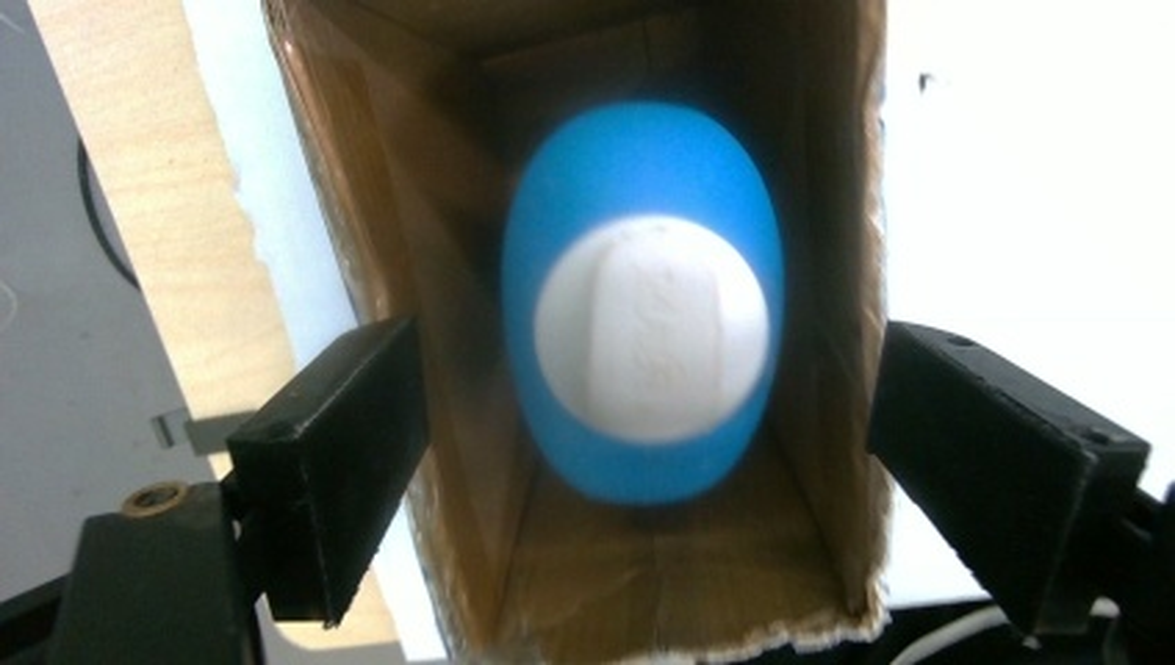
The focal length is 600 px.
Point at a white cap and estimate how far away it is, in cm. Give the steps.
Position in the image: (649, 314)
Edges: (536, 329), (766, 329)
Size in the image = 766 - 536 = 230 px
Actual size ≈ 3.2 cm
Distance = focal length × actual size / size in the image = 600 × 3.2 / 230 = 8.3 cm
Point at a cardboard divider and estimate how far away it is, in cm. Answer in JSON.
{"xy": [433, 87], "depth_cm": 17.1}
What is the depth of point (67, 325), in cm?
105.8
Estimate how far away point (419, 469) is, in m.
0.117
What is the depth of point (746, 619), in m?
0.141
